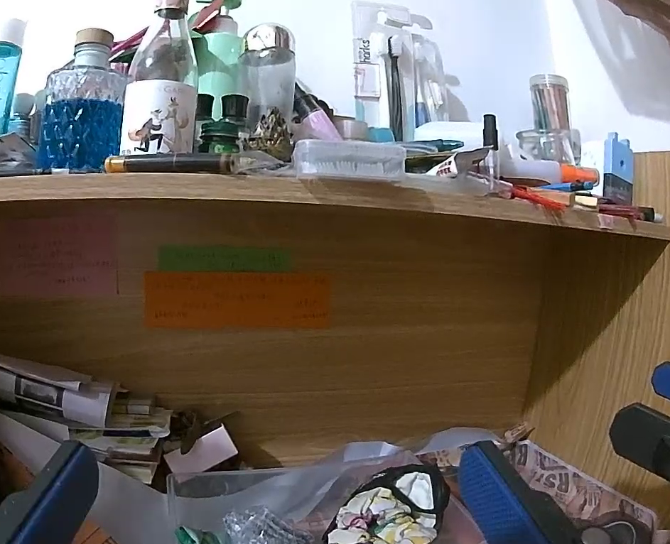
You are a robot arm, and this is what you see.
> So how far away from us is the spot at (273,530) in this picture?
about 29.6 centimetres
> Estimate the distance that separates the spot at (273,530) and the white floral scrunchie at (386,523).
about 9.1 centimetres
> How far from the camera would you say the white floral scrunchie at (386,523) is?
about 30.3 centimetres
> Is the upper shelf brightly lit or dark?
Brightly lit
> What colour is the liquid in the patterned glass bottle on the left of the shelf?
The liquid is blue.
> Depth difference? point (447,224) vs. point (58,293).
about 12.2 centimetres
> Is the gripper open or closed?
Open
